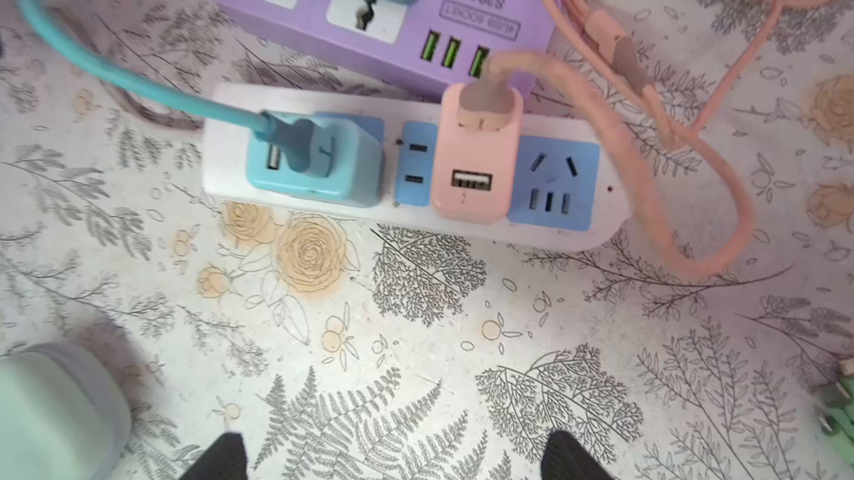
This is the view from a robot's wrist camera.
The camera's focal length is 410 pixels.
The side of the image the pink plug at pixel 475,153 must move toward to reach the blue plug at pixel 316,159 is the left.
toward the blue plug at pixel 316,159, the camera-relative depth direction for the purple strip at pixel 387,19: closer
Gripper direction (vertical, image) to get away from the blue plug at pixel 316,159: down.
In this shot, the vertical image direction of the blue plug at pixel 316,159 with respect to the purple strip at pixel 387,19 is down.
